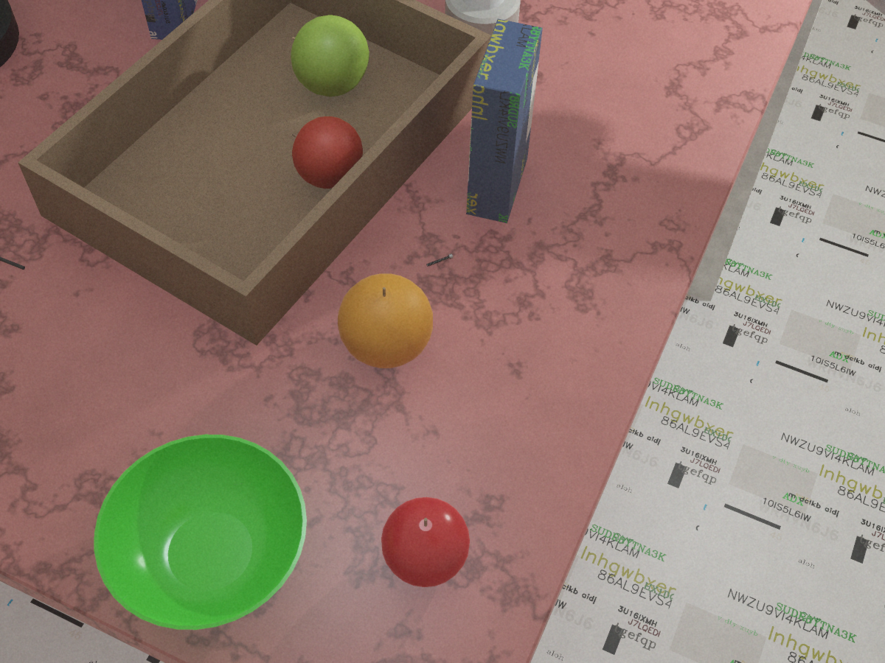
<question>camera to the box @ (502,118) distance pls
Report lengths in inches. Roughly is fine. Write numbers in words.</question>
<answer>Thirty-eight inches.</answer>
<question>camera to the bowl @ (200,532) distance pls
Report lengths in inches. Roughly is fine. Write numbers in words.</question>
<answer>Thirty-five inches.</answer>
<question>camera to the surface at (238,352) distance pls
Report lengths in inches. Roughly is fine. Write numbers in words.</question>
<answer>Thirty-nine inches.</answer>
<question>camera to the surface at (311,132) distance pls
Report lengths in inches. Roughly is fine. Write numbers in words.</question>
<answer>Forty-one inches.</answer>
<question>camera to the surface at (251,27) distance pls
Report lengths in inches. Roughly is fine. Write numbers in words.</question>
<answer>Forty-seven inches.</answer>
